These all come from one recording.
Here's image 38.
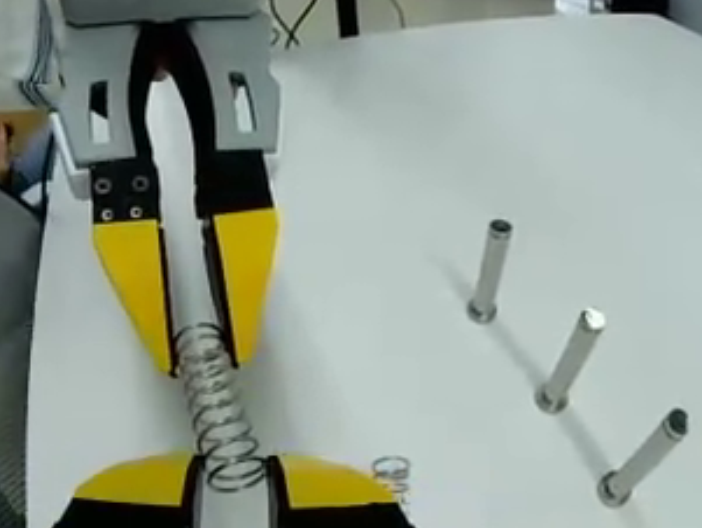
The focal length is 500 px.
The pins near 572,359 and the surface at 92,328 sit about 251 millimeters from each other.
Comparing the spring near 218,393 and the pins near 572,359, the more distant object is the pins.
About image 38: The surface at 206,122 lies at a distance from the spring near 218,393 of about 93 millimeters.
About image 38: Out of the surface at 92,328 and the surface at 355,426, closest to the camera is the surface at 355,426.
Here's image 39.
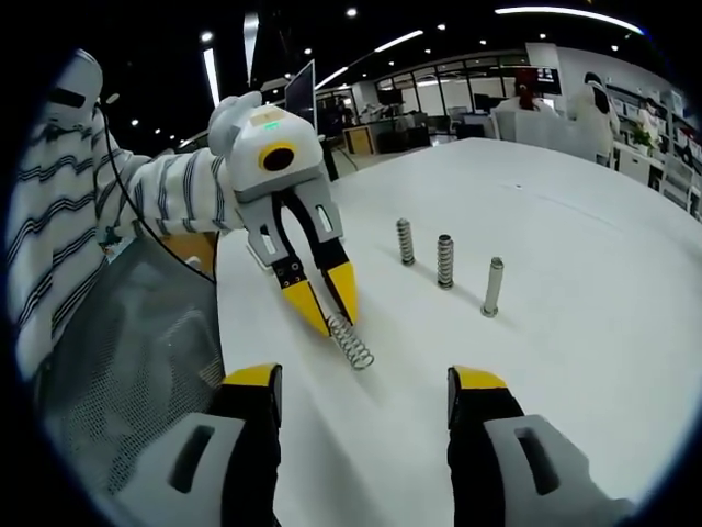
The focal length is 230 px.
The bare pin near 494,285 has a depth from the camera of 170 millimeters.
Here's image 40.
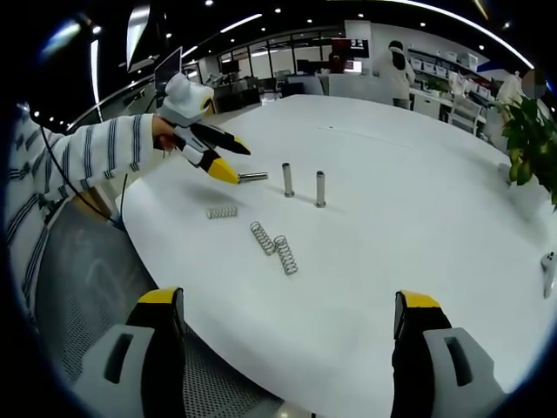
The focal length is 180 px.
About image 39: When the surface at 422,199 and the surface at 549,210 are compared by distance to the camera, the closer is the surface at 549,210.
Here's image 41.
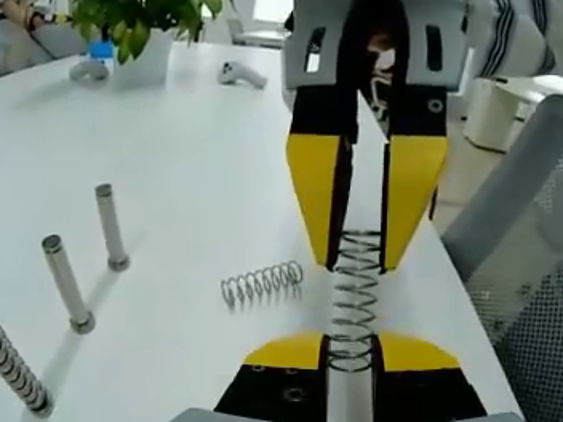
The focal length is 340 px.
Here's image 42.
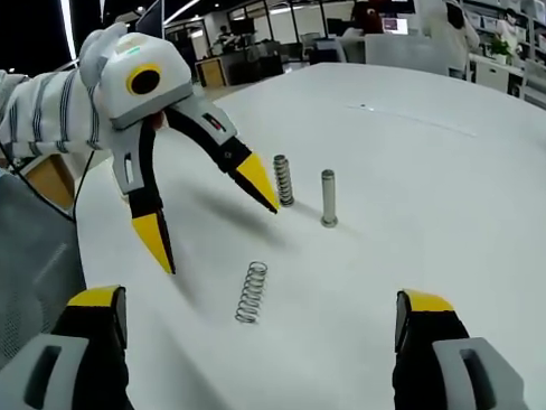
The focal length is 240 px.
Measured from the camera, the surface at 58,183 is 1404 millimeters away.
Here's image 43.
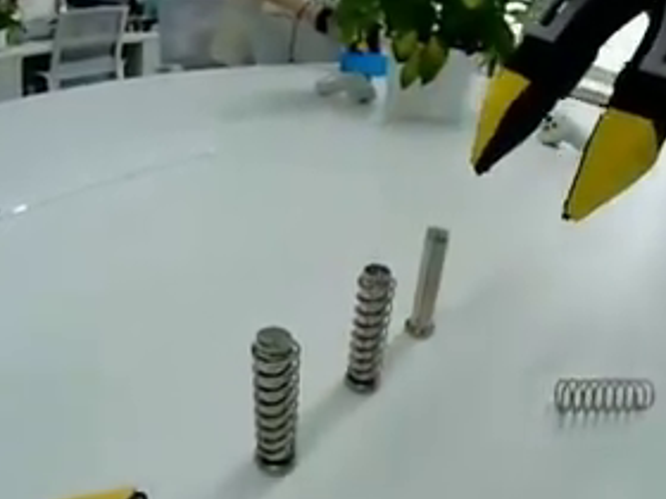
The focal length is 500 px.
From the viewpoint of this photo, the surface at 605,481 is 169 millimeters away.
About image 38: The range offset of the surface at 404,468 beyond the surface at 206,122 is 36 millimeters.
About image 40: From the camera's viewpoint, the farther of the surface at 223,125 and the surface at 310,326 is the surface at 223,125.
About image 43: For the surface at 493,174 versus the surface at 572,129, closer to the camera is the surface at 493,174.
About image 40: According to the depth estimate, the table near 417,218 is 240 millimeters from the camera.
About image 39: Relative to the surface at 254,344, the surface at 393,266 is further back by 51 millimeters.
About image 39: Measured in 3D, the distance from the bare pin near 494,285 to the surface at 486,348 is 52 millimeters.
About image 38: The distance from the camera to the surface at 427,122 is 435 millimeters.
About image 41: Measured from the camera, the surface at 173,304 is 196 millimeters away.
